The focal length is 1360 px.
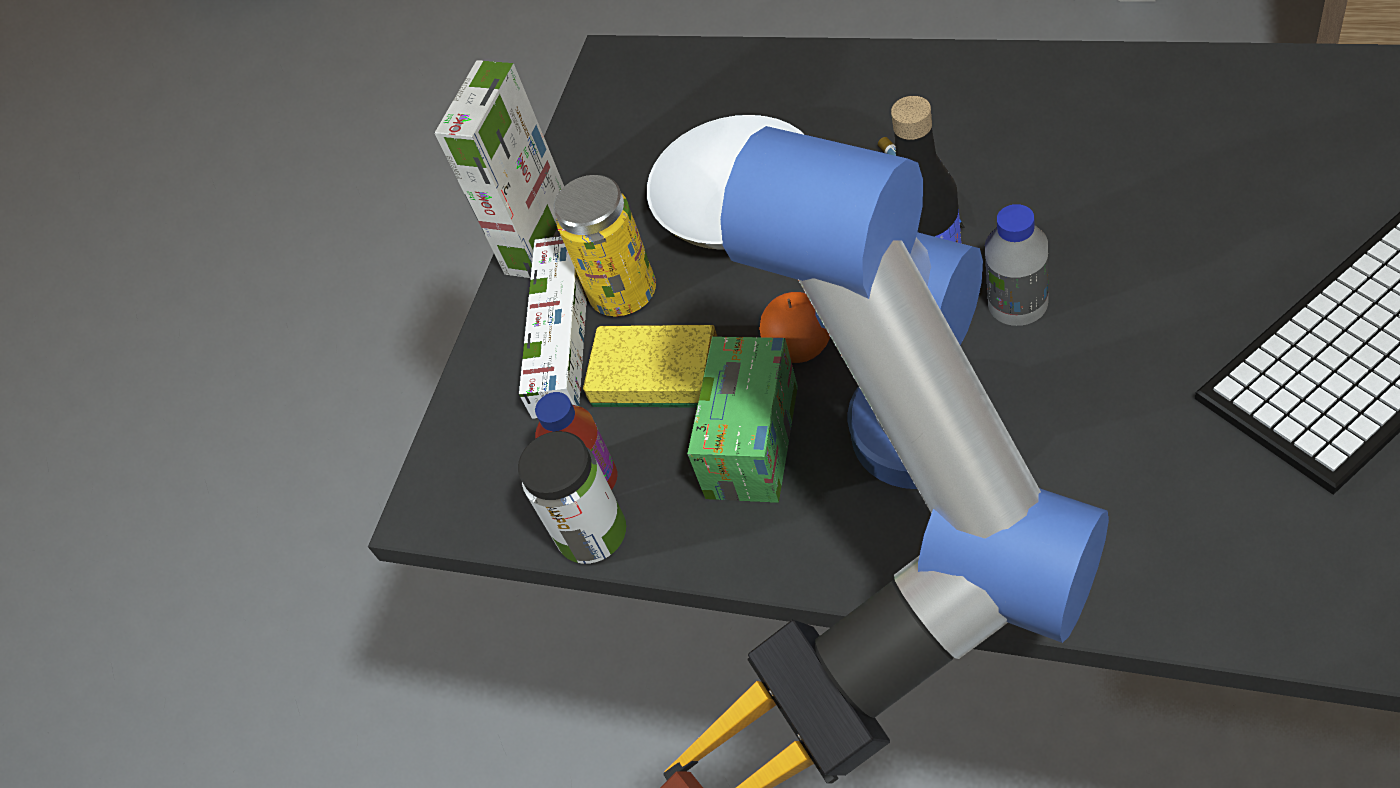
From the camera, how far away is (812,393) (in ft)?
3.925

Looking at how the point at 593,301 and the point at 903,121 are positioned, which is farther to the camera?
the point at 593,301

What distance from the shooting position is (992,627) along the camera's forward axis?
2.811 ft

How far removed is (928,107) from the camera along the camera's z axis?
3.422ft

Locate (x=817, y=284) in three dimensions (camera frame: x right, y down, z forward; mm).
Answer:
(70, -66, 816)

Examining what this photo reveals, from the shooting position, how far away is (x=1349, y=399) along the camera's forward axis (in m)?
1.066

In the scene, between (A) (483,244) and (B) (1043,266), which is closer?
(B) (1043,266)

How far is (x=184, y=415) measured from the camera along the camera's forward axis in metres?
2.641

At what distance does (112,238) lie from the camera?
298.8 cm

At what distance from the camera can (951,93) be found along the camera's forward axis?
137.3 cm

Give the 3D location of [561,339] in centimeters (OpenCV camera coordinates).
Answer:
(-12.6, -4.9, 123.8)

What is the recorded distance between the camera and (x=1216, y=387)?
3.599 ft

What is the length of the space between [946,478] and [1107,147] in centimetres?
58.7

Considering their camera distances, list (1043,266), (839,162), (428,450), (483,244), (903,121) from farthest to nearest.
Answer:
(483,244), (428,450), (1043,266), (903,121), (839,162)

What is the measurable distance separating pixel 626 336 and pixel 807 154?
0.465 metres

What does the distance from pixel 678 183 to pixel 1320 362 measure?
606mm

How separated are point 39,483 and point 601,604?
1.192 meters
